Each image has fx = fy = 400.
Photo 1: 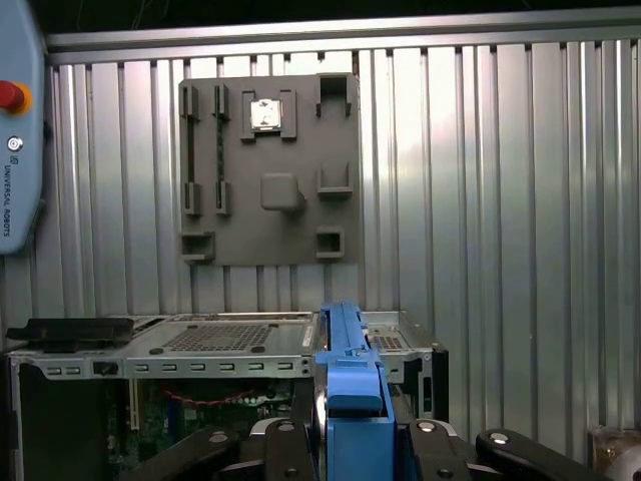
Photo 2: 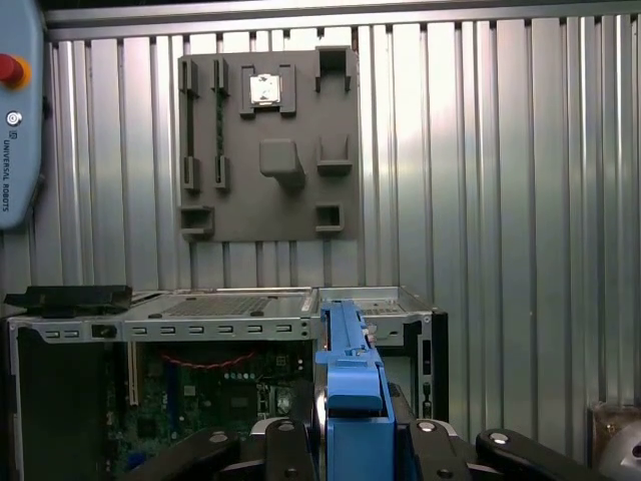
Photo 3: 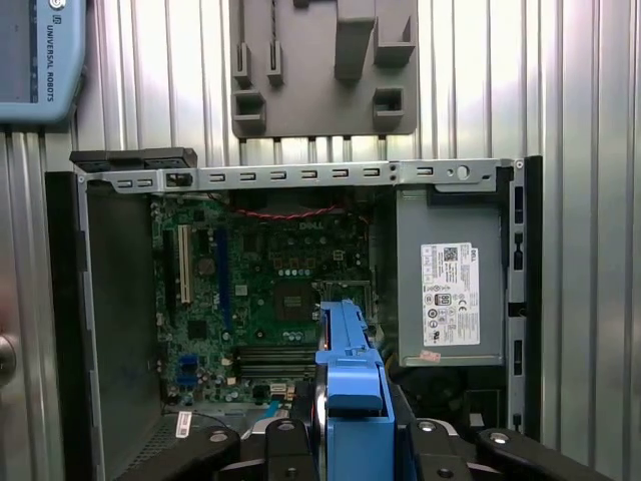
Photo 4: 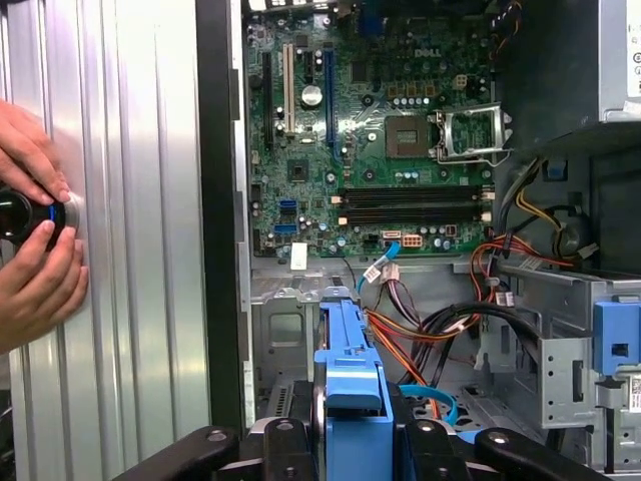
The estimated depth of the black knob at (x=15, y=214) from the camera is 369mm.
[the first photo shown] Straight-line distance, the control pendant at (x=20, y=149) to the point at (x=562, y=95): 622mm.
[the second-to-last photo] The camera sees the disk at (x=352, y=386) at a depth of 124mm.
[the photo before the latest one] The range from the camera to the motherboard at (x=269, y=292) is 447mm.
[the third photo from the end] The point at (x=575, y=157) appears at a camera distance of 455mm.
